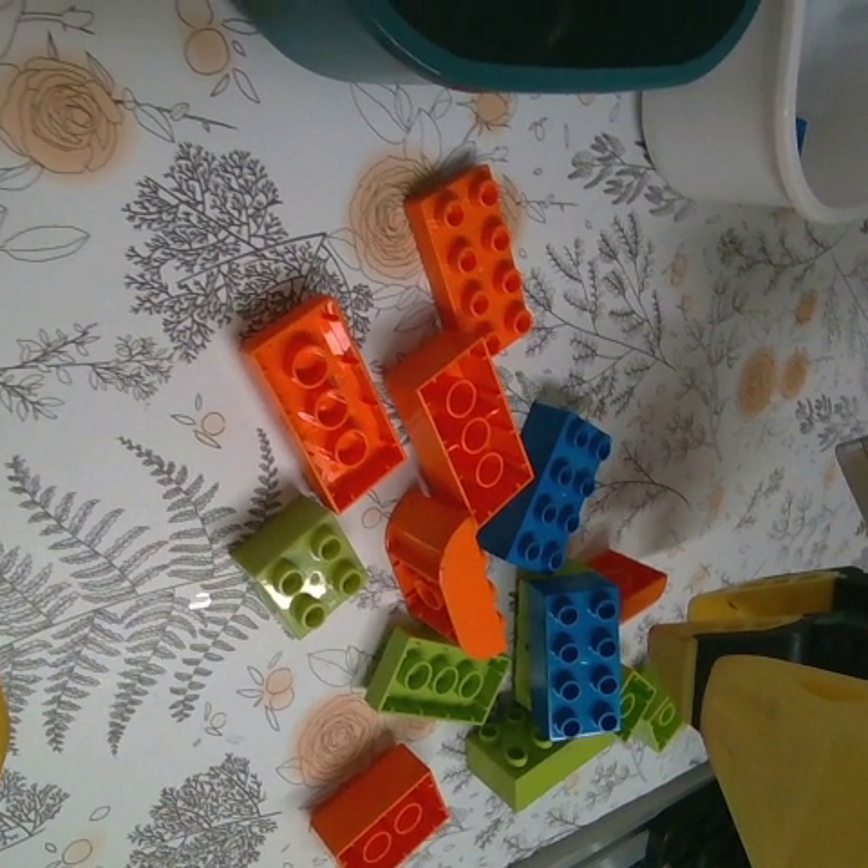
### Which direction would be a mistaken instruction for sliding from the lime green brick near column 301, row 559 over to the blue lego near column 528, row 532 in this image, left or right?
left

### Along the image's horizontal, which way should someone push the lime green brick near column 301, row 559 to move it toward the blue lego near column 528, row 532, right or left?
right

